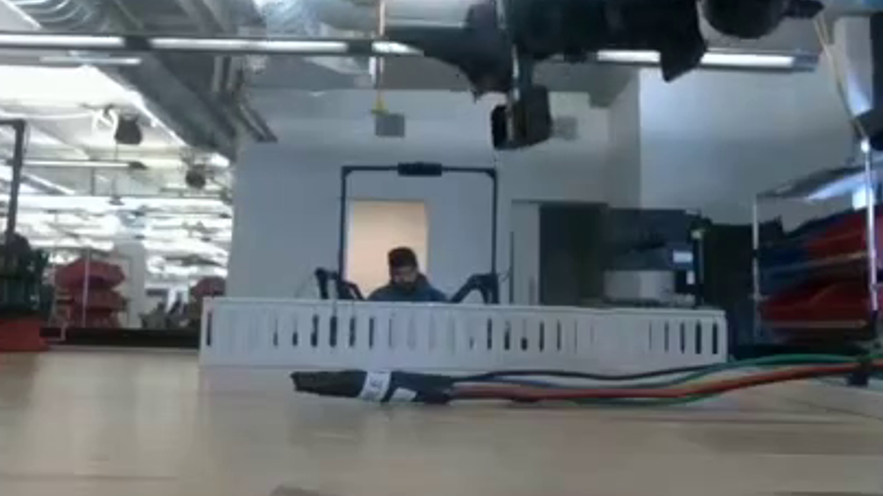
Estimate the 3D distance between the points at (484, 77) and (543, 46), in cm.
4.4
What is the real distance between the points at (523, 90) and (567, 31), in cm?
5.7
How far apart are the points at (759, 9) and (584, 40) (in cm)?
11.0
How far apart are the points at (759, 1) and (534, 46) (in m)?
0.139
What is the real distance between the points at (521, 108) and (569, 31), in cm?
6.7
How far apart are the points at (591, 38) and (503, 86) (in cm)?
6.6
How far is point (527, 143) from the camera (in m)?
0.436
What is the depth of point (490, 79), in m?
0.447
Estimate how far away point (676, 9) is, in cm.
46.5
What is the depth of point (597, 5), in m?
0.447
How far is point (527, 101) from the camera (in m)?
0.430
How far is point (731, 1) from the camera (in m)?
0.450
